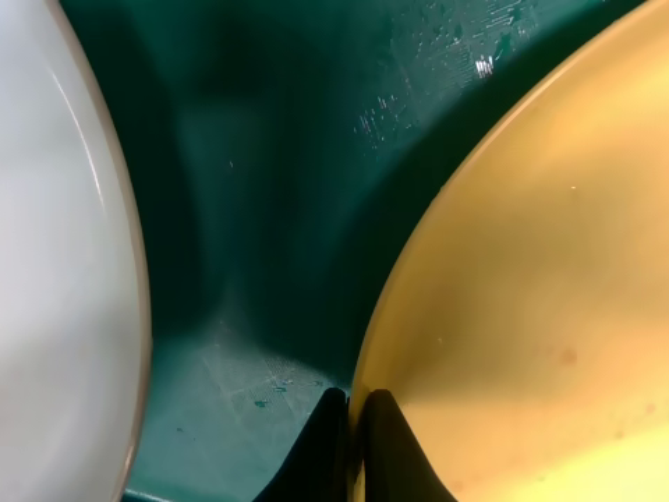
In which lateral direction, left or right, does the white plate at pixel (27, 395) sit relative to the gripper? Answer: Left
